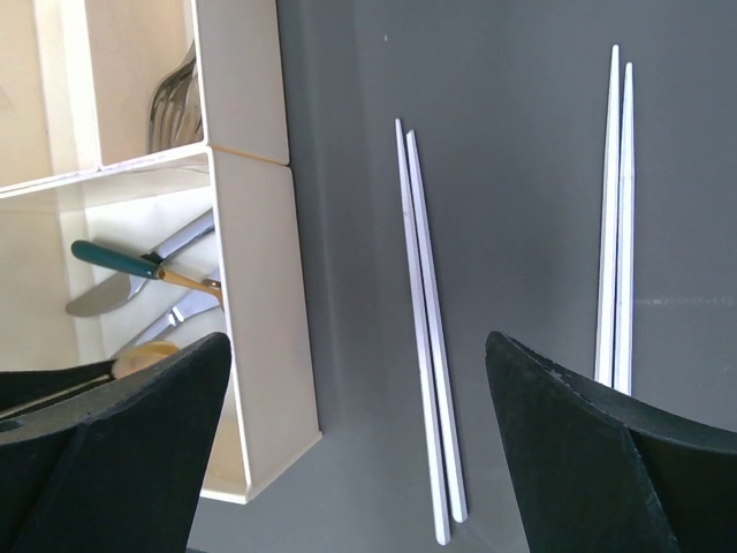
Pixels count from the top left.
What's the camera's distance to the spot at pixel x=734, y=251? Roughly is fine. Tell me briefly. Approximately 19 centimetres.
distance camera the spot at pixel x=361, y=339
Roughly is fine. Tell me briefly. 26 centimetres from the camera.
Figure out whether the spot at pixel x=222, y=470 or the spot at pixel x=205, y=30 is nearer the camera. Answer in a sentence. The spot at pixel x=205, y=30 is closer.
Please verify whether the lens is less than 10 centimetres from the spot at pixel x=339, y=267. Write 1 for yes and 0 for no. 0
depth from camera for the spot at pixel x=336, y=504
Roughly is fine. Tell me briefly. Maybe 28 centimetres.
